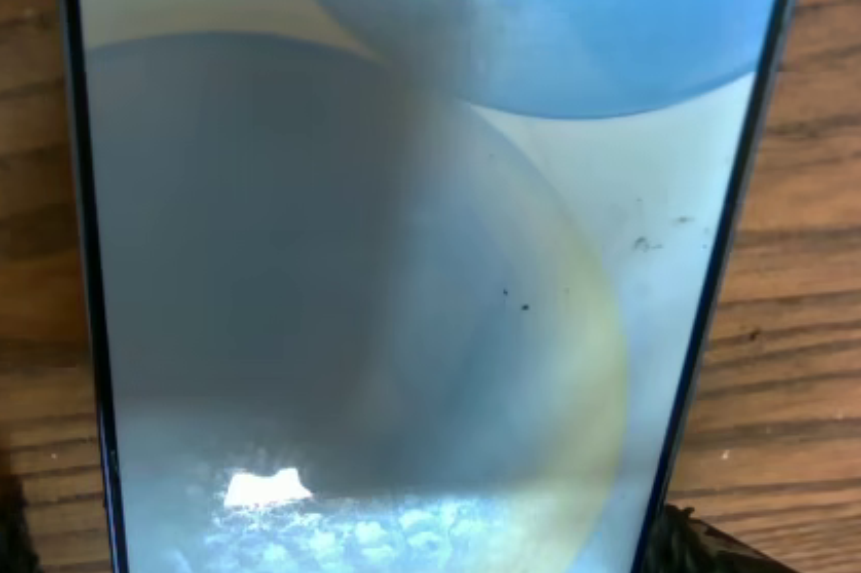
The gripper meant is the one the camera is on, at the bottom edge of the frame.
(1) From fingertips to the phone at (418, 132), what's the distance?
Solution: approx 0.059 metres
